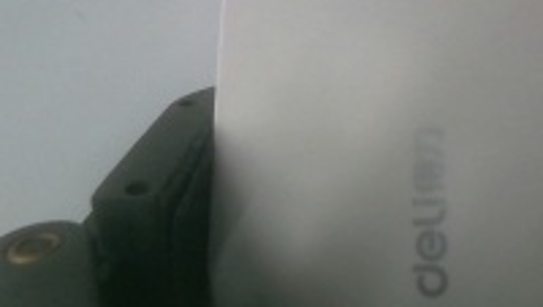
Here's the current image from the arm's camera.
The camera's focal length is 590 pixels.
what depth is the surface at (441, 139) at 7.8 cm.
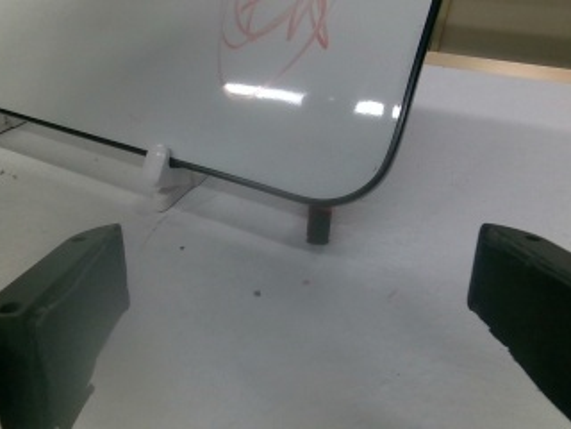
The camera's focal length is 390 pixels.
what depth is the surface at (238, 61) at 18.5 cm.
